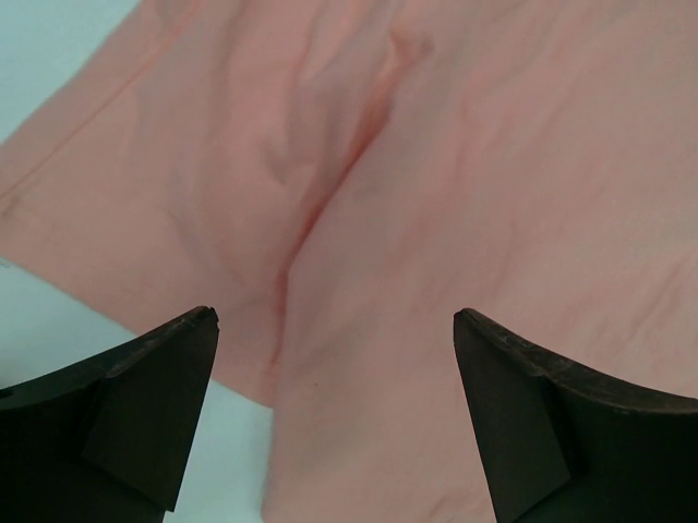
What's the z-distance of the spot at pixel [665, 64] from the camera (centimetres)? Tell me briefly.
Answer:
The spot at pixel [665, 64] appears at a camera distance of 22.4 cm.
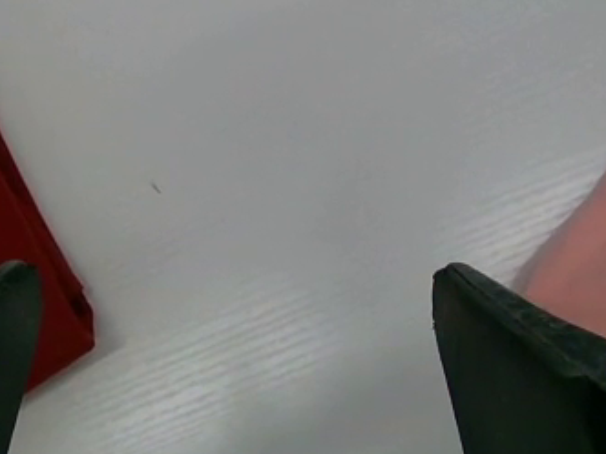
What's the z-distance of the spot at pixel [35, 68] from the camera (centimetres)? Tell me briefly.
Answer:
The spot at pixel [35, 68] appears at a camera distance of 37.2 cm.
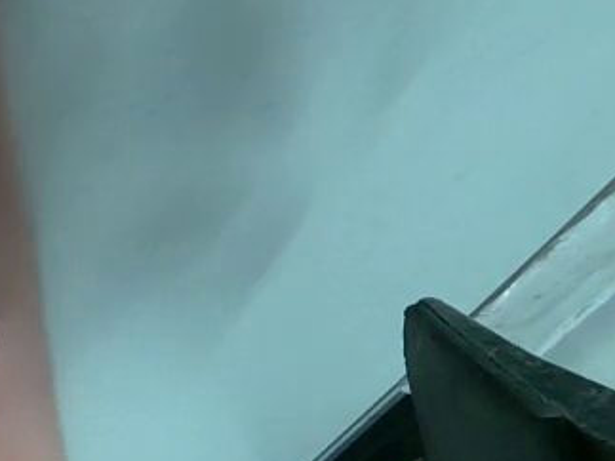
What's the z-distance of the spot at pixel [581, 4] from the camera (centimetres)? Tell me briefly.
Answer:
The spot at pixel [581, 4] appears at a camera distance of 17.6 cm.
